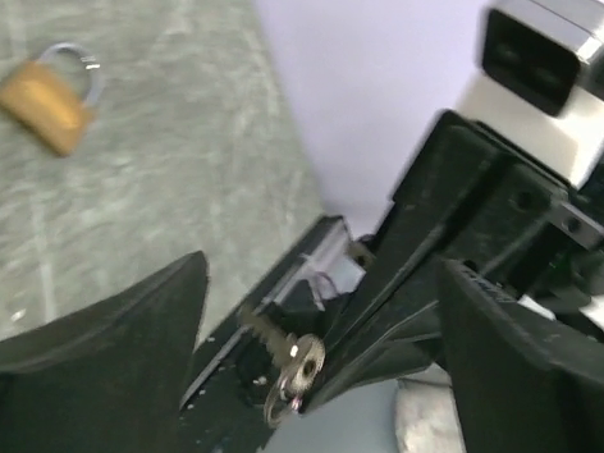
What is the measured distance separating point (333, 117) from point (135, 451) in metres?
0.76

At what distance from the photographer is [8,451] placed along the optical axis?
0.221 ft

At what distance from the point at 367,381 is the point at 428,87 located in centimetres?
63.0

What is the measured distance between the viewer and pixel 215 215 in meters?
0.61

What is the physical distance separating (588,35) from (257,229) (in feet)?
1.79

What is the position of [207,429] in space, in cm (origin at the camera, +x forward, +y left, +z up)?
(53.8, 9.7, -21.1)

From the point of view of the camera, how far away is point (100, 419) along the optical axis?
90 mm

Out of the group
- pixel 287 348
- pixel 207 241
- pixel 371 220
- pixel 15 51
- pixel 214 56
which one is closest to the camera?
pixel 287 348

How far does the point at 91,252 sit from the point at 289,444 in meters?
0.38

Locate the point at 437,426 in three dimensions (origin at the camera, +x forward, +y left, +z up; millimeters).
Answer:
(927, -253, -373)

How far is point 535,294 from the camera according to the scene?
305mm

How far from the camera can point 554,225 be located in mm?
199

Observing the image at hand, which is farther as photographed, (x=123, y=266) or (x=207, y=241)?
(x=207, y=241)

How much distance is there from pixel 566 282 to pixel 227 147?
457mm

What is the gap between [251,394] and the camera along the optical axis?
0.59 m

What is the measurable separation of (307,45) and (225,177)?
11.70 inches

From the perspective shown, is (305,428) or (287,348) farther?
(305,428)

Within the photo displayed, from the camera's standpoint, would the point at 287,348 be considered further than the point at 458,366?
Yes

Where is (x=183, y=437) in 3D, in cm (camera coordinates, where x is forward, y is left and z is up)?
(51.0, 11.6, -20.7)

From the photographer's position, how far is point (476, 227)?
0.19 meters

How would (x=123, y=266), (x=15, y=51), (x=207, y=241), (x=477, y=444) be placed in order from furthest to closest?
(x=207, y=241) > (x=123, y=266) > (x=15, y=51) > (x=477, y=444)

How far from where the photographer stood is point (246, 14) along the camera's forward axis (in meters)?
0.73

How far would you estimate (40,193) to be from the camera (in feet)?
1.38
